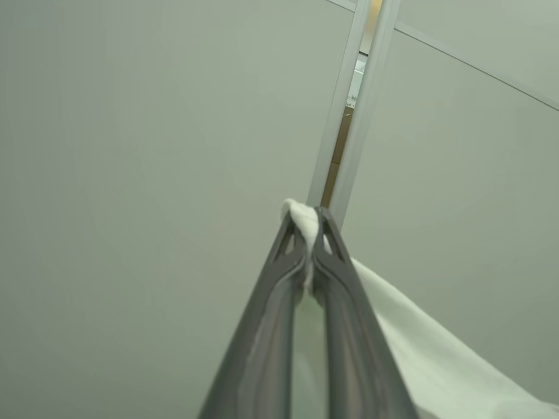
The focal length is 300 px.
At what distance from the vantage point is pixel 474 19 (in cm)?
63.4

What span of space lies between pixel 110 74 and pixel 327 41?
41.8 centimetres

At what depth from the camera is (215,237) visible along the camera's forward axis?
1.918ft

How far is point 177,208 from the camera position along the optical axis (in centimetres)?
56.8

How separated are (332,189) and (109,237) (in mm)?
433

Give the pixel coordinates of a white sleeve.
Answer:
[432, 344]

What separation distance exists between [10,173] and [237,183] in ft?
1.240

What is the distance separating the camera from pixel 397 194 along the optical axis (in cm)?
64.3

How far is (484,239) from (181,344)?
71.0 cm

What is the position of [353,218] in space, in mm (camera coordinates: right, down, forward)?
(157, 18, 629)

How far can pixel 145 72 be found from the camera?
1.780 ft

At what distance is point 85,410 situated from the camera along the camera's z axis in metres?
0.565

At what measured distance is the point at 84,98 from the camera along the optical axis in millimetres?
526

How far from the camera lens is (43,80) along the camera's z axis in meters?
0.512

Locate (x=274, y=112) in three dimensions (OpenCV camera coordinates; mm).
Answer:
(-10, -193, 590)

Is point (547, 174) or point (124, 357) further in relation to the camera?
point (547, 174)

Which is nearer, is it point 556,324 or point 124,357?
point 124,357

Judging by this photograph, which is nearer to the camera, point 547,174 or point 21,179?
point 21,179
